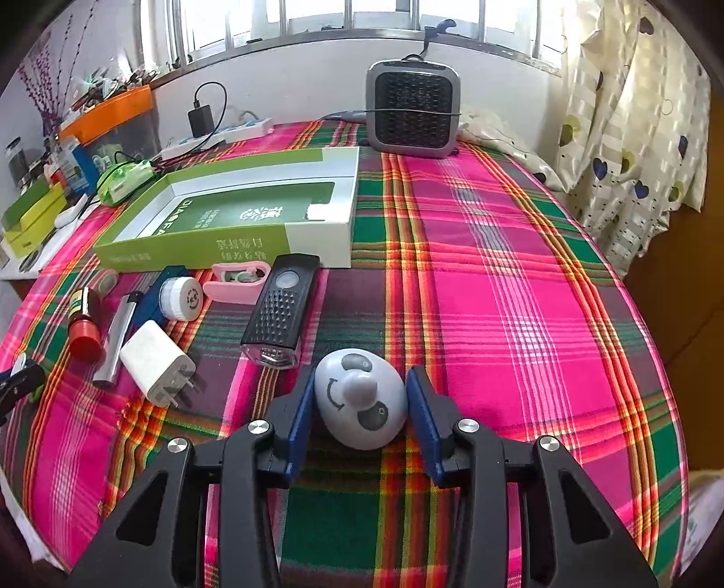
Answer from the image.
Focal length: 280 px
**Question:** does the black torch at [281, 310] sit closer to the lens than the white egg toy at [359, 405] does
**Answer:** no

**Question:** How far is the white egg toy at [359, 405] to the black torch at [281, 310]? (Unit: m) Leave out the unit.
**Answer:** 0.060

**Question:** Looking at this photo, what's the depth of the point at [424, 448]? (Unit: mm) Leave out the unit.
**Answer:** 82

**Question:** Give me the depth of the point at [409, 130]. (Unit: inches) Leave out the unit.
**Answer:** 11.4

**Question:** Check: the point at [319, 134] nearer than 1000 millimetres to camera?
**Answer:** yes

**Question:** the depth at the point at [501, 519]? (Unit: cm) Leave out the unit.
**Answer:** 4.1

